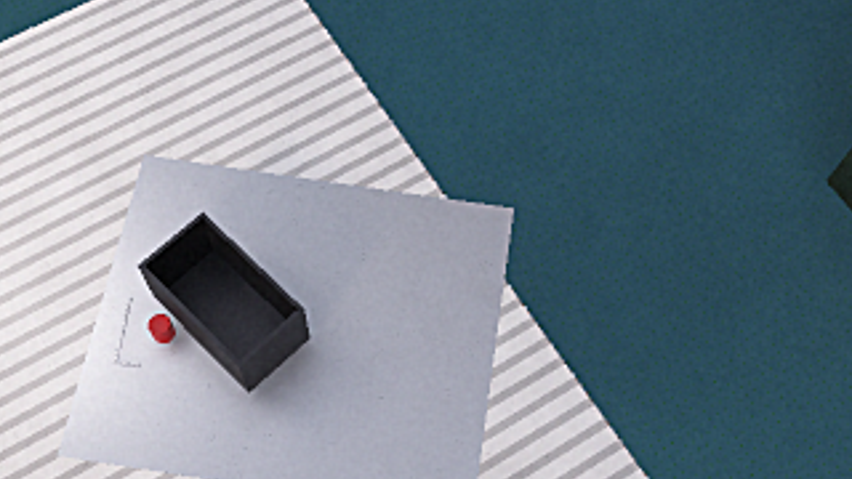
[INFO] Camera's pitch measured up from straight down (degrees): 27
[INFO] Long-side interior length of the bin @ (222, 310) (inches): 5.6
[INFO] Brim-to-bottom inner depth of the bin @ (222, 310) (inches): 2.9
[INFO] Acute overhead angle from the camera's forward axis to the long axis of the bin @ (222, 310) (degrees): 49
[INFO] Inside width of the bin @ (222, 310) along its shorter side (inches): 3.0
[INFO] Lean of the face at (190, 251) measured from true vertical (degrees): 2
